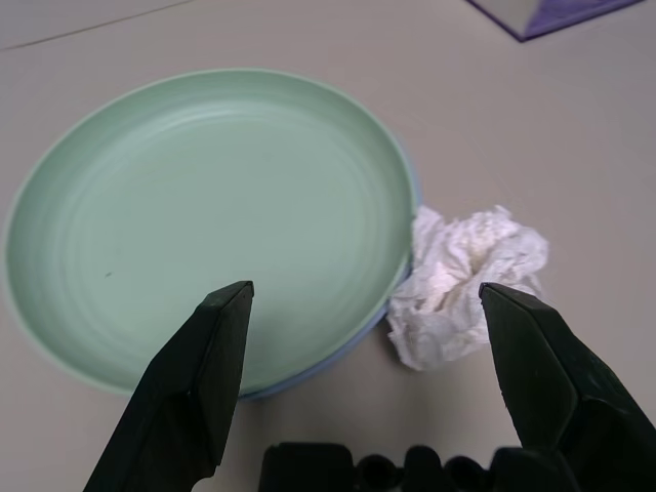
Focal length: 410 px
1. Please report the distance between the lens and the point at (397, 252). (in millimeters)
185
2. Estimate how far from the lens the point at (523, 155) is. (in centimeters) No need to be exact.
24
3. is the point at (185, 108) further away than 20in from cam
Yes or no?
no
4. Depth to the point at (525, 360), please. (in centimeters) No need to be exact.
9
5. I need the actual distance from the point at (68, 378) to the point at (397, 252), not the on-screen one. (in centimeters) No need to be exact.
16
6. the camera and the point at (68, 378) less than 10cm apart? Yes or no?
no
